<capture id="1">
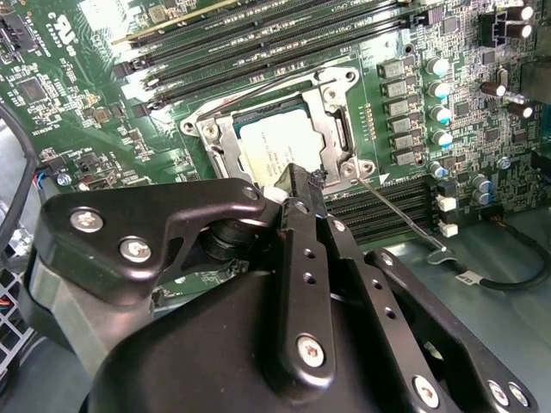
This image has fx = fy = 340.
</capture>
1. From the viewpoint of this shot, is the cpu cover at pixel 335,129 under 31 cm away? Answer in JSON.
{"answer": true}
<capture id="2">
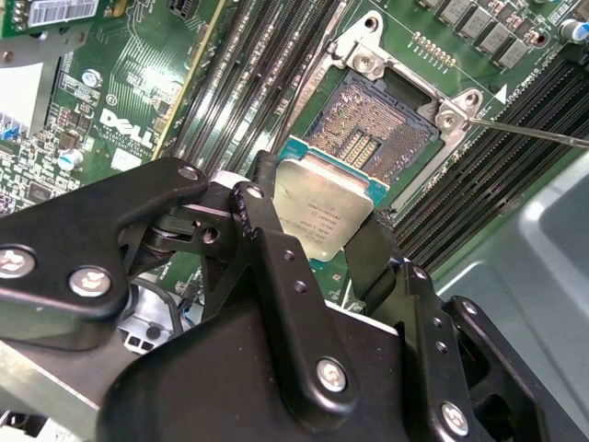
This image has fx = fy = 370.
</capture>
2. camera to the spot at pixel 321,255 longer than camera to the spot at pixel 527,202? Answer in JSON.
{"answer": false}
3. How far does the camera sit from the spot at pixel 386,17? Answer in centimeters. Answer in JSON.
{"answer_cm": 14.4}
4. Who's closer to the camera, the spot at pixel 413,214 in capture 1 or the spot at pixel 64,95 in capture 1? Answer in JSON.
{"answer": "spot at pixel 64,95 in capture 1"}
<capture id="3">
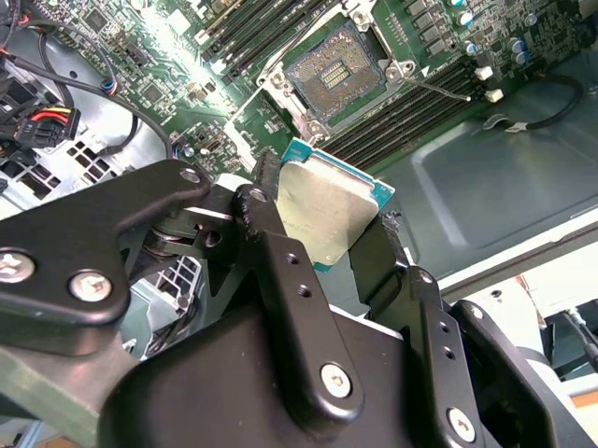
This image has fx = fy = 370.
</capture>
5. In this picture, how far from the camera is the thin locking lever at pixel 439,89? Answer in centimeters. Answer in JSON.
{"answer_cm": 27.9}
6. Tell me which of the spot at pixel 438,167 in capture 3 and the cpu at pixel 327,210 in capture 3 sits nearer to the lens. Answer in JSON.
{"answer": "cpu at pixel 327,210 in capture 3"}
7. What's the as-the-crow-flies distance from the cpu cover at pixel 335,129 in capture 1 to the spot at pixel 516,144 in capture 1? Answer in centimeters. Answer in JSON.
{"answer_cm": 11.3}
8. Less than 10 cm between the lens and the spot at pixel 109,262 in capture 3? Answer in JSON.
{"answer": true}
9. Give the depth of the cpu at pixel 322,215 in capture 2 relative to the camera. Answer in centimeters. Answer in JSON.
{"answer_cm": 14.8}
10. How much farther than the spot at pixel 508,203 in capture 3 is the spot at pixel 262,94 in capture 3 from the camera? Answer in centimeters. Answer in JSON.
{"answer_cm": 6.7}
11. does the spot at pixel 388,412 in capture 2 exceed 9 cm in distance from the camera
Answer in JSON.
{"answer": false}
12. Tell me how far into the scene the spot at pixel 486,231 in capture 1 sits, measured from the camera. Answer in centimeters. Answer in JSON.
{"answer_cm": 22.4}
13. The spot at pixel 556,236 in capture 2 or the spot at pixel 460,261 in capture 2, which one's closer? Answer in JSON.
{"answer": "spot at pixel 556,236 in capture 2"}
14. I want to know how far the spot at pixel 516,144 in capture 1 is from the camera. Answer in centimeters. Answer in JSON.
{"answer_cm": 20.3}
